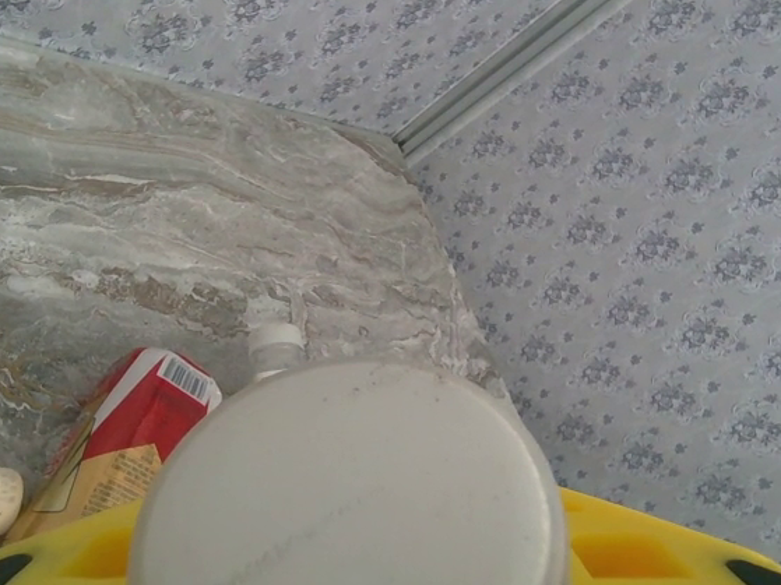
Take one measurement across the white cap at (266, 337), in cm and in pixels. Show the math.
Actual size ≈ 4.2 cm
Edge pixels: (247, 340), (301, 333)
Apparent size = √((301 − 247)² + (340 − 333)²) = 54 px
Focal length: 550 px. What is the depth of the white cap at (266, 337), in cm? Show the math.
Depth = focal length × actual size ÷ apparent size = 550 × 4.2 ÷ 54 = 42.8 cm
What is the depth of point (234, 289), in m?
0.459
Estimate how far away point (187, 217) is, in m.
0.457
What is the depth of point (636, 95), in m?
0.655
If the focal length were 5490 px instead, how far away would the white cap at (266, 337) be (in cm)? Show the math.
Depth = focal length × actual size ÷ apparent size = 5490 × 4.2 ÷ 54 = 427.0 cm
